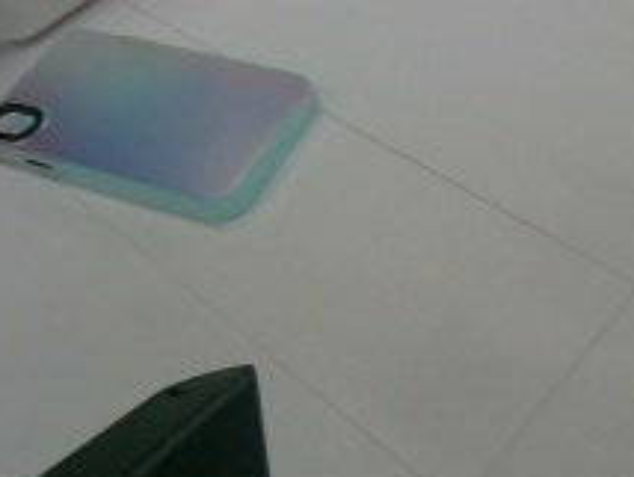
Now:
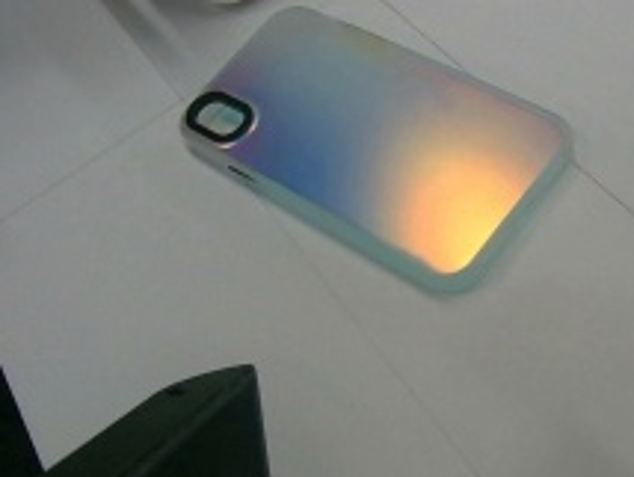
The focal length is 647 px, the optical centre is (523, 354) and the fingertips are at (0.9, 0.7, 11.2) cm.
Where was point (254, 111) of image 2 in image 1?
[44, 112]
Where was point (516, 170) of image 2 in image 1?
[269, 117]
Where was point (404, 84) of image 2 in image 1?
[172, 70]
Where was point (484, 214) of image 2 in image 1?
[245, 151]
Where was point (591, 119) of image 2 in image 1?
[332, 78]
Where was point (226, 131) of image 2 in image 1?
[21, 130]
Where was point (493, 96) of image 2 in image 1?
[246, 69]
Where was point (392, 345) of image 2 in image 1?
[179, 266]
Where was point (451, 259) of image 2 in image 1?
[219, 187]
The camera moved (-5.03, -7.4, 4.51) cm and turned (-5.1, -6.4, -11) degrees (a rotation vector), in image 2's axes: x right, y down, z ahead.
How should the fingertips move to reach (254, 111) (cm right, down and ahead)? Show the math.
In image 1: (44, 112)
Lens distortion: small
Corrected for the turn = (44, 112) rotated by (5.1, 6.4, 11) degrees = (187, -16)
Parallax in y = -16 - 111 = -127 px
Pixels from centre = -16 - 354 = -370 px
Depth = (focal length * move down - pixels from centre * move ahead) / parallax = (647 * (-7.4) - (-370) * 4.51) / (-127) = (-4787.8 - (-1668.7)) / (-127) = -3119.1 / (-127) = 24.6 cm
Right of the camera = (x - centre x) * depth / focal length = (254 - 523) * 24.6 / 647 = -10.2 cm
Down from the camera = (y - centre y) * depth / focal length = (111 - 354) * 24.6 / 647 = -9.2 cm
From the fingertips = (right, down, depth) - fingertips = (-10.2, -9.2, 24.6) - (0.9, 0.7, 11.2) = (-11.1, -9.9, 13.4) cm
Would closing now pinch that exact spot? no
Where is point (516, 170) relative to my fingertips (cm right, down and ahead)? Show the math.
In image 1: (269, 117)
Lens distortion: small
Corrected for the turn = (269, 117) rotated by (5.1, 6.4, 11) degrees = (395, 20)
Parallax in y = 20 - 170 = -150 px
Pixels from centre = 20 - 354 = -334 px
Depth = (focal length * move down - pixels from centre * move ahead) / parallax = (647 * (-7.4) - (-334) * 4.51) / (-150) = (-4787.8 - (-1506.34)) / (-150) = -3281.46 / (-150) = 21.9 cm
Right of the camera = (x - centre x) * depth / focal length = (516 - 523) * 21.9 / 647 = -0.2 cm
Down from the camera = (y - centre y) * depth / focal length = (170 - 354) * 21.9 / 647 = -6.2 cm
From the fingertips = (right, down, depth) - fingertips = (-0.2, -6.2, 21.9) - (0.9, 0.7, 11.2) = (-1.1, -6.9, 10.7) cm
Would closing now pinch that exact spot? no
